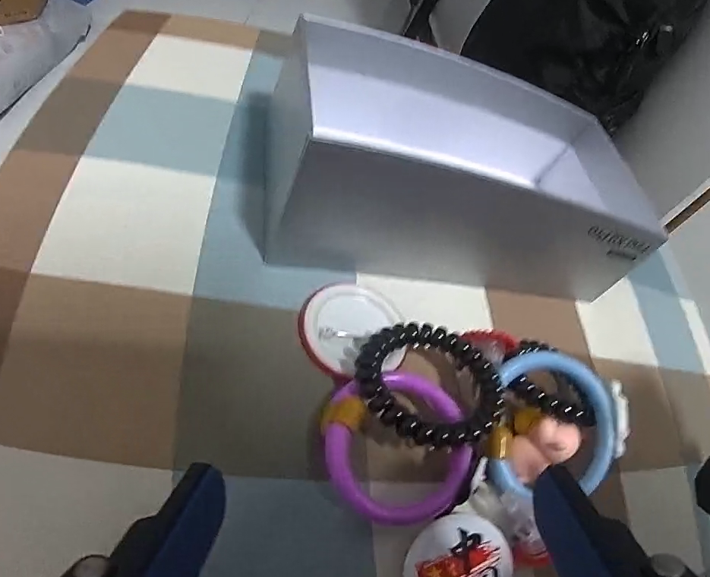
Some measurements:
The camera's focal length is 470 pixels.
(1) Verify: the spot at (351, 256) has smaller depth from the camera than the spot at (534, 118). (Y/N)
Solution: Y
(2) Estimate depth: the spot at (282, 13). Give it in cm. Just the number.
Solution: 122.1
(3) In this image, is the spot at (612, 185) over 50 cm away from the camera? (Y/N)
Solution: N
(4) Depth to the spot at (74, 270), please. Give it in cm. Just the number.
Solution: 14.9
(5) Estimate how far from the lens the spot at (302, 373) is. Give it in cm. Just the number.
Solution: 16.0
